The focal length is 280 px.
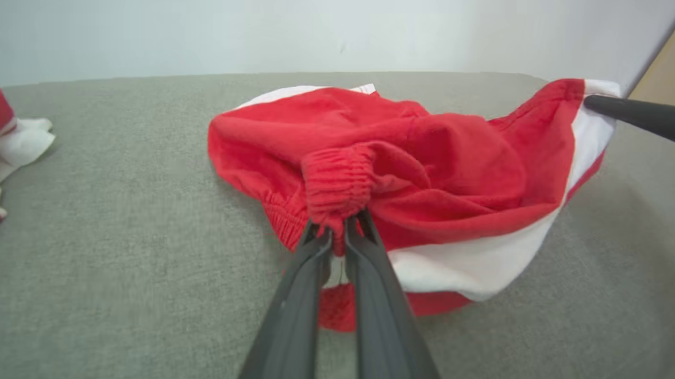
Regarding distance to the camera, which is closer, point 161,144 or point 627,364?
point 627,364

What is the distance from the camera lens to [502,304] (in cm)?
16.9

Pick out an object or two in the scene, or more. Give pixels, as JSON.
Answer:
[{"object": "gathered red waistband", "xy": [336, 186]}]

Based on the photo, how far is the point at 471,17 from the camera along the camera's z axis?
651 millimetres

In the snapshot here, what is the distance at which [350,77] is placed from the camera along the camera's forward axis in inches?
16.29

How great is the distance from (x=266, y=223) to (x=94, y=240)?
0.096m

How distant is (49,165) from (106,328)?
13.9 cm

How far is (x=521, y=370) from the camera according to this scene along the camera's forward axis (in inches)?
5.95

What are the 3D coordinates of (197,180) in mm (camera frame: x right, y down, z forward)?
(-98, -7, 194)

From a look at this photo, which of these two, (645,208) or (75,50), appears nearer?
(645,208)

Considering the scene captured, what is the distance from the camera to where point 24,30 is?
369 mm

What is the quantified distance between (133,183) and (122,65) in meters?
0.402

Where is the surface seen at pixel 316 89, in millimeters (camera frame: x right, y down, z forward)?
(-22, -103, 284)

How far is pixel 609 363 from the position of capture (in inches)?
6.32

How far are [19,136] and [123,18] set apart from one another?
1.155 ft

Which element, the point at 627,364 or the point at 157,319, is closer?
the point at 157,319

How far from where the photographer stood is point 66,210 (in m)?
0.164

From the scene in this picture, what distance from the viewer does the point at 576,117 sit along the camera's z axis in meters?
0.199
